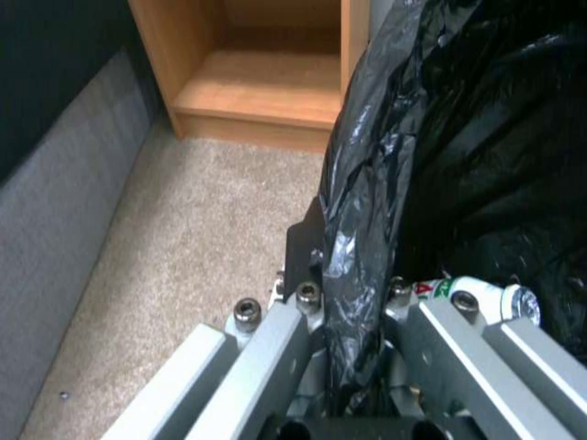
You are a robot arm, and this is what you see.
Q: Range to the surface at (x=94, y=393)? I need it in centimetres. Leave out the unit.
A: 39.9
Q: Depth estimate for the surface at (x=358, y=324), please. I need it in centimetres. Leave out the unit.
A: 8.8
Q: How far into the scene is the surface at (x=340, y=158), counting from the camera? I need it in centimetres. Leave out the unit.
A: 10.0
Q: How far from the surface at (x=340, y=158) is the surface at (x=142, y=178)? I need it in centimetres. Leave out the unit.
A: 61.5
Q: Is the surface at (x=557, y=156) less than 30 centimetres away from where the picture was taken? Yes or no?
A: Yes.
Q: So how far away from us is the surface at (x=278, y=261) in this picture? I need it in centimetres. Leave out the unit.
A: 48.2
